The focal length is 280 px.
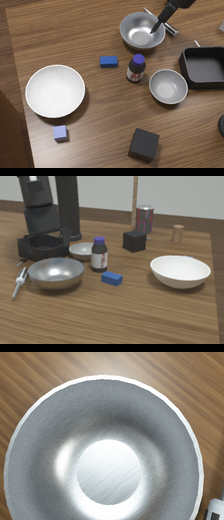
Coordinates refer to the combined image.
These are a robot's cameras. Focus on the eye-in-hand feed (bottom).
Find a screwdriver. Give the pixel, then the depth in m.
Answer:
(222, 508), 0.201 m

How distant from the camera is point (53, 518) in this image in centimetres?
22.0

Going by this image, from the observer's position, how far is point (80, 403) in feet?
0.728

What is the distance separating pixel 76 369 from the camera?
9.86 inches

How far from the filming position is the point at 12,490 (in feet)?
0.662

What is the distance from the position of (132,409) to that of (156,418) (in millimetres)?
22

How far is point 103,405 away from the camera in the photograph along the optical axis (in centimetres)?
22.5

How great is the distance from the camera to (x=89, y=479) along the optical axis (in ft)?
0.769

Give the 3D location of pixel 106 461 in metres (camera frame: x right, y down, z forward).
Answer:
(-0.004, 0.022, 0.234)

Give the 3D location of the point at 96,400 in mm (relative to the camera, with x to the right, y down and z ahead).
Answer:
(-13, -28, 222)

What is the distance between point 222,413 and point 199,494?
83 millimetres

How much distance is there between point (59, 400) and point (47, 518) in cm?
9.3

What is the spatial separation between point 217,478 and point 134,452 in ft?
0.235

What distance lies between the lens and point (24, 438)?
0.690 feet

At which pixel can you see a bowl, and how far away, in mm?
(103, 472), 233 mm

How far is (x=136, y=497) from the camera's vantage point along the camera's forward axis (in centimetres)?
22.7
